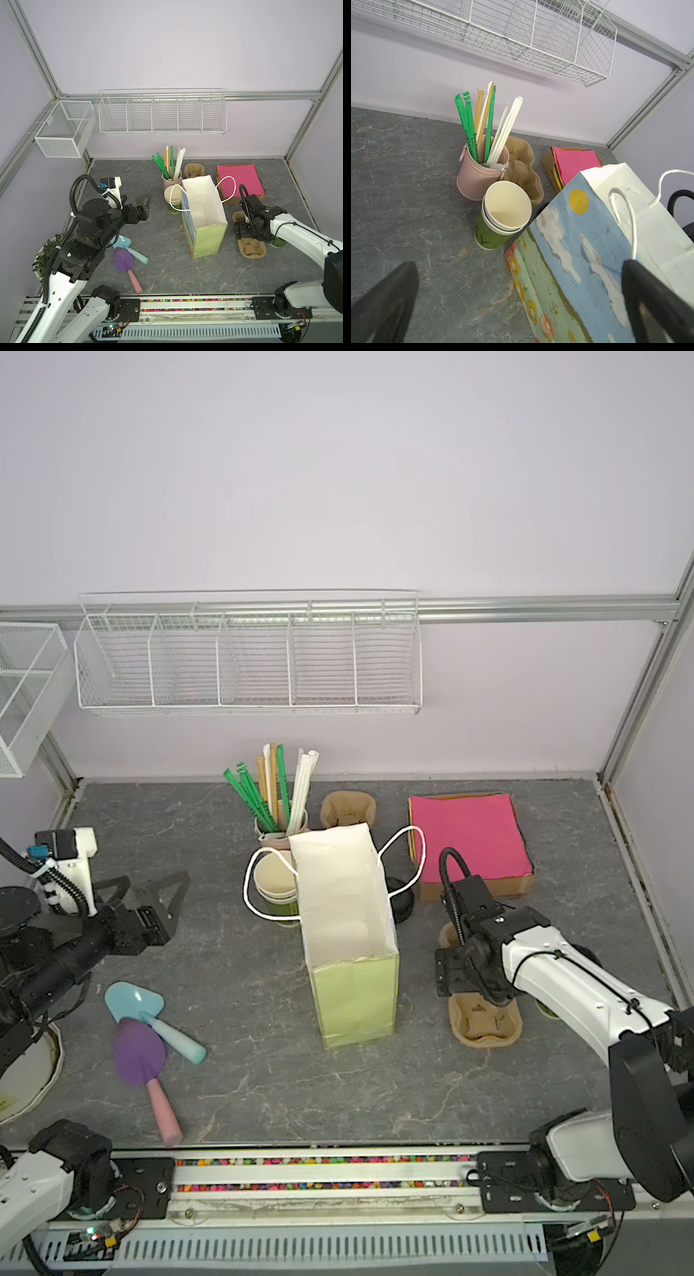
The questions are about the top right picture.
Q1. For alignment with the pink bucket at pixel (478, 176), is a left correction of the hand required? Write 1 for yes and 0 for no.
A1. 1

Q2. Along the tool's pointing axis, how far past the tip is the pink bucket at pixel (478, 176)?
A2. ~31.2 cm

